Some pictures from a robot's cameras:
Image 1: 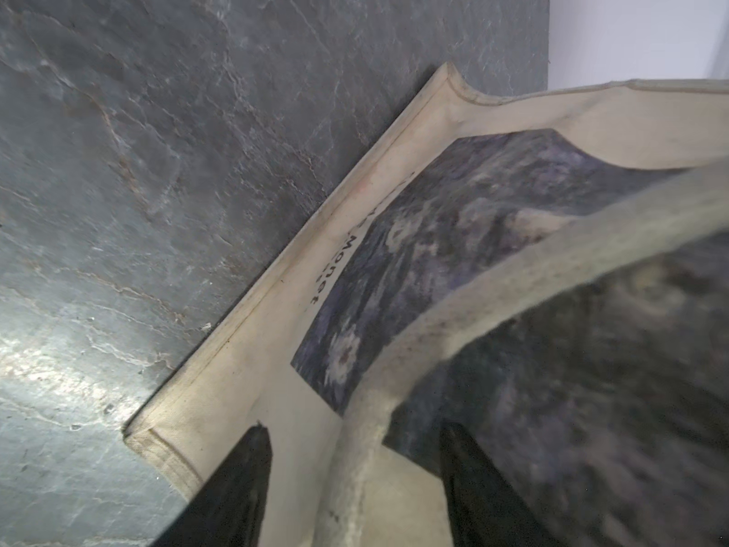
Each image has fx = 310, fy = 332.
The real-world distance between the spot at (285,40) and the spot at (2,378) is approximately 216mm.
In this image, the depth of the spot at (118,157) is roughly 140mm.
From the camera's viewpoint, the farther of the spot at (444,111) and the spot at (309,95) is the spot at (444,111).
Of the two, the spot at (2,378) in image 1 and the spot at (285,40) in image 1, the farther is the spot at (285,40) in image 1.
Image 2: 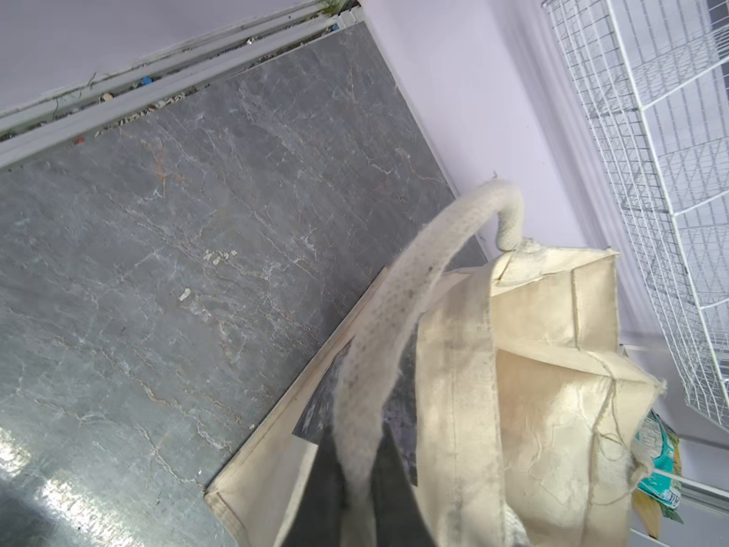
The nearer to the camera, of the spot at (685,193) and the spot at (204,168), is the spot at (204,168).
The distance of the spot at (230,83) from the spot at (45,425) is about 382mm.
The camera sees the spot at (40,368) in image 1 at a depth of 142mm.
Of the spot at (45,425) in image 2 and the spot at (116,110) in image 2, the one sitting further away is the spot at (116,110) in image 2.
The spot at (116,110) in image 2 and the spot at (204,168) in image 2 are 97mm apart.
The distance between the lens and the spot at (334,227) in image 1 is 241mm.
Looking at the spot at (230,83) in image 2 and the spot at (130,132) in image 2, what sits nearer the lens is the spot at (130,132) in image 2.
